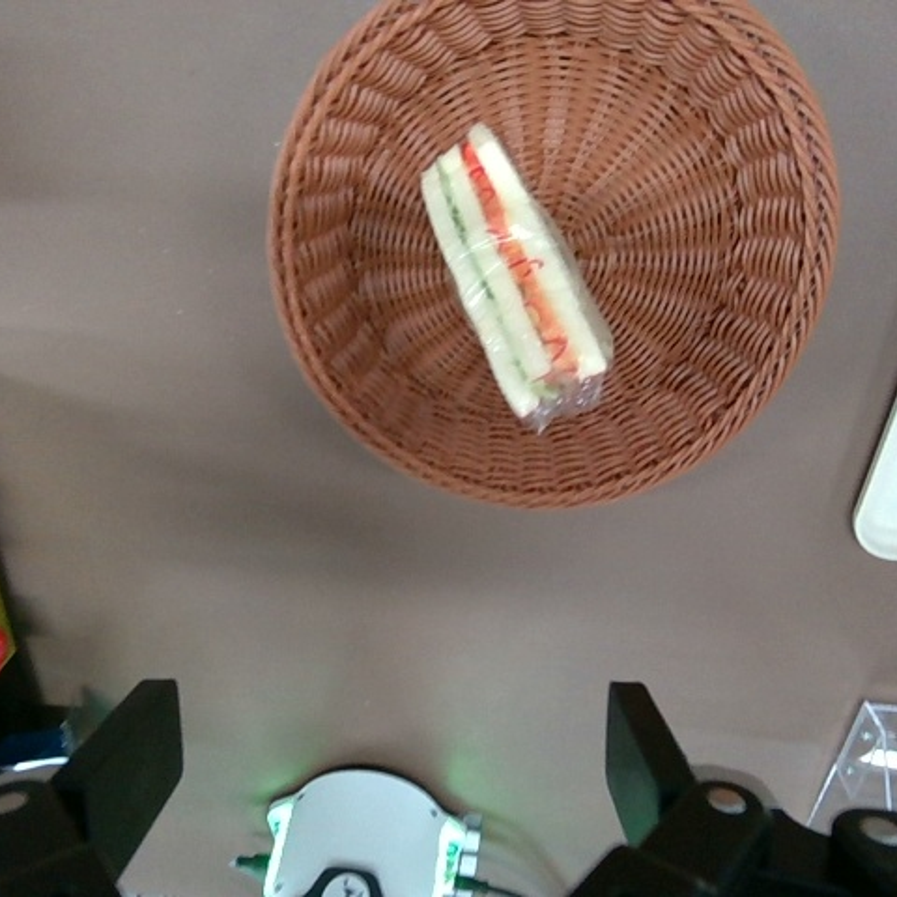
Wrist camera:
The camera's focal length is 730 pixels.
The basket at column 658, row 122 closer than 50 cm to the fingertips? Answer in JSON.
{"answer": true}
